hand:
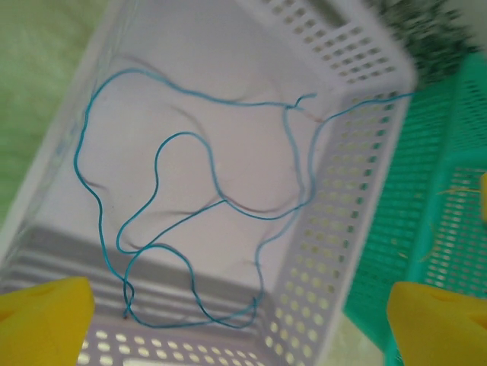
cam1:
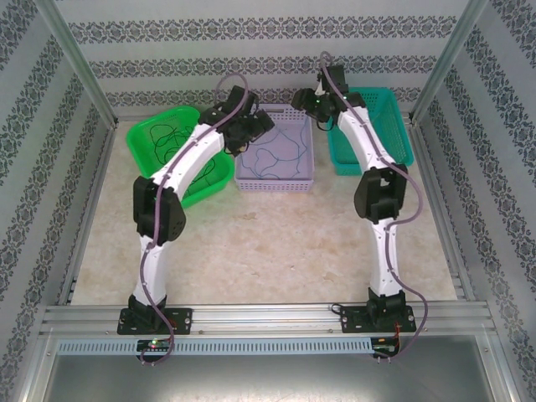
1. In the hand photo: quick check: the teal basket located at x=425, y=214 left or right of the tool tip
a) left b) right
b) right
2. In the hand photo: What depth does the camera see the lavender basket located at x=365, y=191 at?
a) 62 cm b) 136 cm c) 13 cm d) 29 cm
d) 29 cm
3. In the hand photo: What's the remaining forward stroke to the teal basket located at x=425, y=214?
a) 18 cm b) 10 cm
a) 18 cm
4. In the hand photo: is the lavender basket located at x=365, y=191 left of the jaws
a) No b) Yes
a) No
